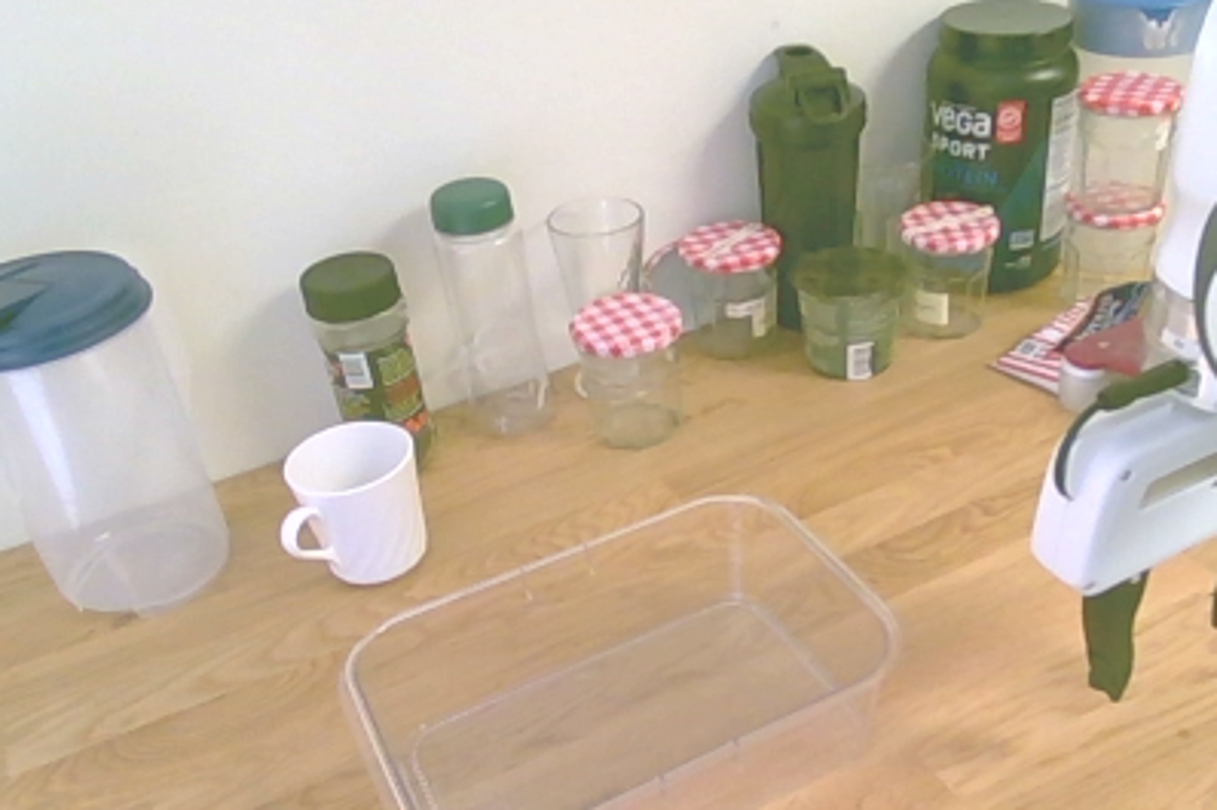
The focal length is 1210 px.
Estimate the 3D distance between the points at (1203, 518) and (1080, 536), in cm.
7.5
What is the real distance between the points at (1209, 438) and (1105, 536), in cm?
6.2
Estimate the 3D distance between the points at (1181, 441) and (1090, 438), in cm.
4.2
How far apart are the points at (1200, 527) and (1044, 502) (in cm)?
8.1
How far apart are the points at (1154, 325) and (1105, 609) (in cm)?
14.2
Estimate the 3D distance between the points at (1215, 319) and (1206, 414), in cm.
13.8
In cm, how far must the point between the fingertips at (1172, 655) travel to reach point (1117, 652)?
6.5
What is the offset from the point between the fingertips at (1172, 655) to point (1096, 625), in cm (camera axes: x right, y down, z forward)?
-5.3, -2.0, -4.1
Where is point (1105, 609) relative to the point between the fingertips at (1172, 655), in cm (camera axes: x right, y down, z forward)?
-5.3, -2.9, -5.5
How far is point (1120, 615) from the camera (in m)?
0.567
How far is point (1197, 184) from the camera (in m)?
0.468
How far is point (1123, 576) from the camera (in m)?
0.550
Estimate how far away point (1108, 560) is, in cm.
52.4
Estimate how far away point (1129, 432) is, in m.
0.500
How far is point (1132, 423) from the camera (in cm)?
50.6
